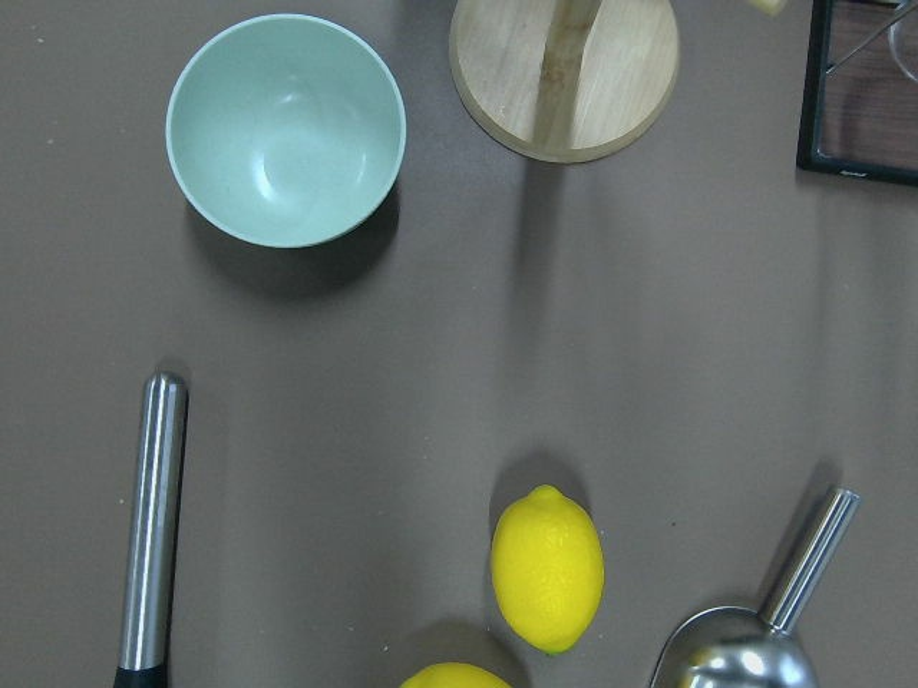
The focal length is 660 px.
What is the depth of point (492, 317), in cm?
42.5
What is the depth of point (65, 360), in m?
0.42
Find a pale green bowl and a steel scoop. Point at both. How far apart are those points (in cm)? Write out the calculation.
Pale green bowl: pixel (284, 118), depth ≈ 42.1 cm
Steel scoop: pixel (727, 645), depth ≈ 39.8 cm
Offset in the image plane ≈ 42.4 cm
Depth offset = 42.1 - 39.8 = 2.3 cm
Distance = √(offset in the image plane² + depth offset²) = √(42.4² + 2.3²) = 42.5 cm
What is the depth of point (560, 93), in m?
0.42
